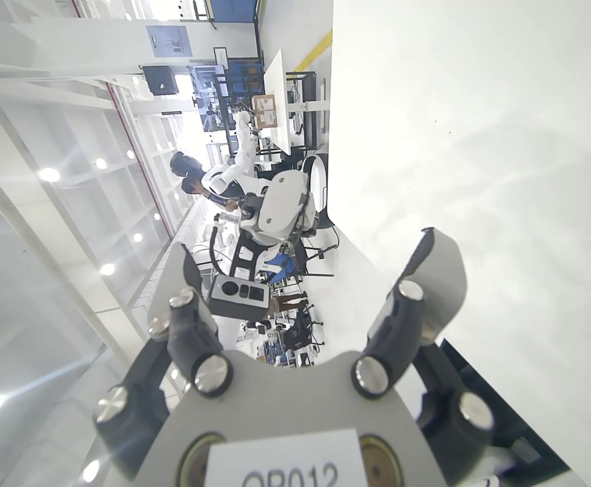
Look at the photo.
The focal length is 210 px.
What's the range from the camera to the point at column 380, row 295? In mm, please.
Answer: Roughly 1800 millimeters
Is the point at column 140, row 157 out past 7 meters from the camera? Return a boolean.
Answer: False
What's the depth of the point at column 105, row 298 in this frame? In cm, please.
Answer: Roughly 315 centimeters
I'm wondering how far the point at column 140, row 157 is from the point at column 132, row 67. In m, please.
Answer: Roughly 1.69 meters
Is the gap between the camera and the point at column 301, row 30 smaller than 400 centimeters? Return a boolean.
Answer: True
